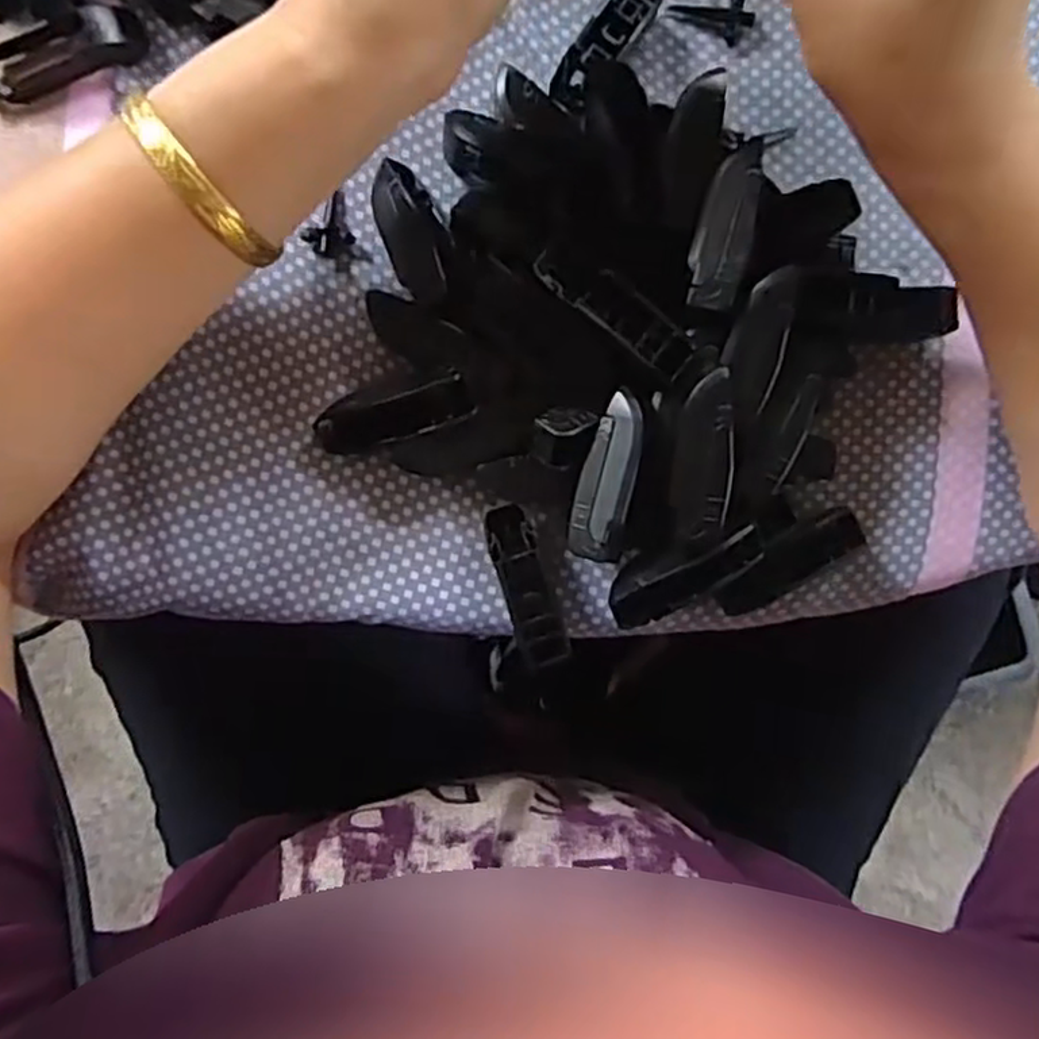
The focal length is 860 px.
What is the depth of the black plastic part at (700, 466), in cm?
26.2
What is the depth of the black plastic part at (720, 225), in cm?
26.4
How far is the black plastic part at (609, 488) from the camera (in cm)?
27.0
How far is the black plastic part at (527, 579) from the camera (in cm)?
29.6
